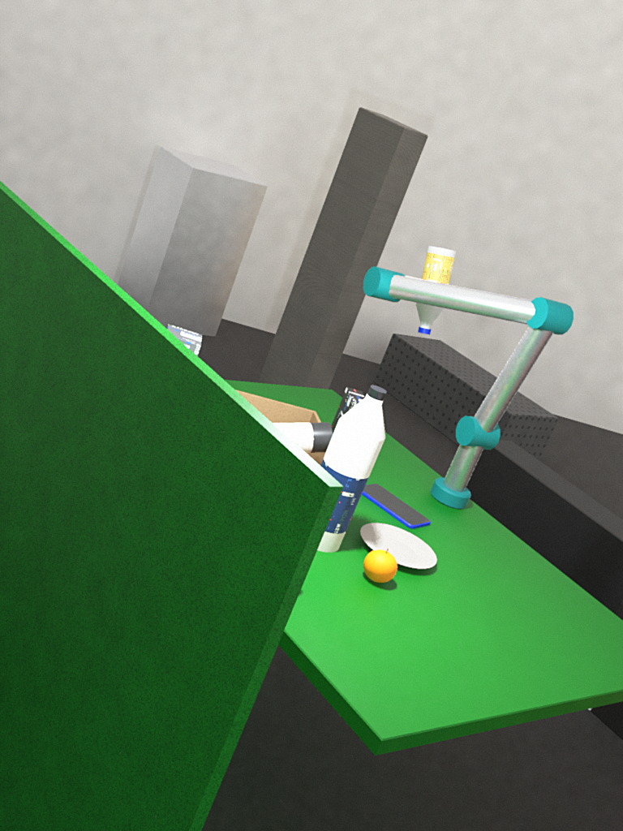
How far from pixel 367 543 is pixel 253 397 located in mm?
491

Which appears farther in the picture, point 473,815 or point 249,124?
point 249,124

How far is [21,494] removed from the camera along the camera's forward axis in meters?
1.673

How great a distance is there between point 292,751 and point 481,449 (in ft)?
2.685

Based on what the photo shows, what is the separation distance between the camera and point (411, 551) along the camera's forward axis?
2057mm

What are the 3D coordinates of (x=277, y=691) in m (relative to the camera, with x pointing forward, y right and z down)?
(2.640, -0.085, 0.683)

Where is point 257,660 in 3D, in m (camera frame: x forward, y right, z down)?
(1.210, -0.061, 0.277)

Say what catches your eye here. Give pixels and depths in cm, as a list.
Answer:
- plate (399, 544): 206.4 cm
- phone (394, 506): 221.7 cm

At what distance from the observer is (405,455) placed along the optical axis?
100.37 inches

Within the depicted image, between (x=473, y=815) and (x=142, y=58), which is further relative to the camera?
(x=142, y=58)

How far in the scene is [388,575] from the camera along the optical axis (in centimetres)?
187.1

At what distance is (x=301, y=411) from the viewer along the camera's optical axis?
2359mm

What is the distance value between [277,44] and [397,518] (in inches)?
132.83

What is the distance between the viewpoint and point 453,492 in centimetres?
233.9

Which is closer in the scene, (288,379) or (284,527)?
(284,527)

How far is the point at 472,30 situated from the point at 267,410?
3399 millimetres

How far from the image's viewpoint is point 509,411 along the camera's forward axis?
4.703m

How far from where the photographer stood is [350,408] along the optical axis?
7.397 feet
